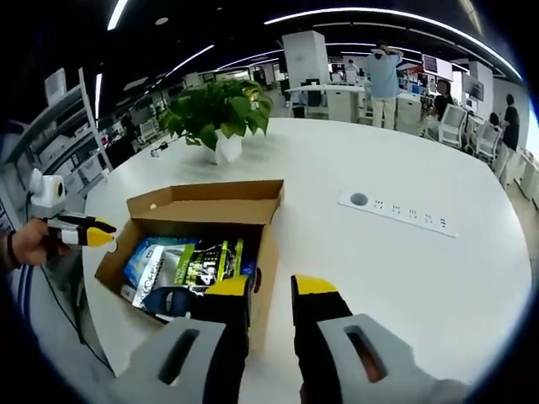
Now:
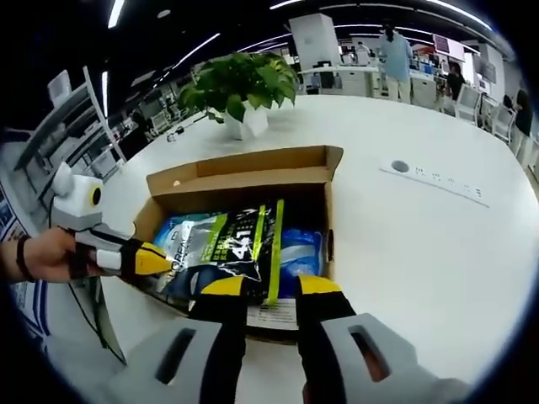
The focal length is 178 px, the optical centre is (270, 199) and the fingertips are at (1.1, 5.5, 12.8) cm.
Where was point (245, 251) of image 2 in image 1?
[211, 278]
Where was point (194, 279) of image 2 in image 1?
[169, 298]
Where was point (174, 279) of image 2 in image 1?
[149, 295]
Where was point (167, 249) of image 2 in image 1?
[142, 266]
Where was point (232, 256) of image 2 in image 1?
[200, 281]
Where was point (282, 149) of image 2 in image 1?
[242, 182]
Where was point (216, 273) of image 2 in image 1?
[188, 294]
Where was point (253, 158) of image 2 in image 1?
[217, 188]
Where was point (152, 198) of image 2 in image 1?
[131, 219]
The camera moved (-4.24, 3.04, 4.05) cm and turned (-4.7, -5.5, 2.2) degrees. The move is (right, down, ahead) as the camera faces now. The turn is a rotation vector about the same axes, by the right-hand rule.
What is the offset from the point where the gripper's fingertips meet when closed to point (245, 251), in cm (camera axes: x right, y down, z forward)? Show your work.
Match in image 1: (211, 278)
Lens distortion: too large to triangulate
Estimated depth ≈ 16.6 cm
Right of the camera ≈ -2.4 cm
Down from the camera ≈ 5.1 cm
From the fingertips = (right, down, depth) - fingertips = (-2.4, 5.1, 16.6) - (1.1, 5.5, 12.8) = (-3.5, -0.4, 3.8) cm
Between the fingers? no
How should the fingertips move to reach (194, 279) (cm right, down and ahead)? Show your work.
Match in image 1: (169, 298)
Lens distortion: too large to triangulate
Estimated depth ≈ 15.5 cm
Right of the camera ≈ -7.6 cm
Down from the camera ≈ 8.2 cm
From the fingertips = (right, down, depth) - fingertips = (-7.6, 8.2, 15.5) - (1.1, 5.5, 12.8) = (-8.7, 2.7, 2.7) cm
Between the fingers? no
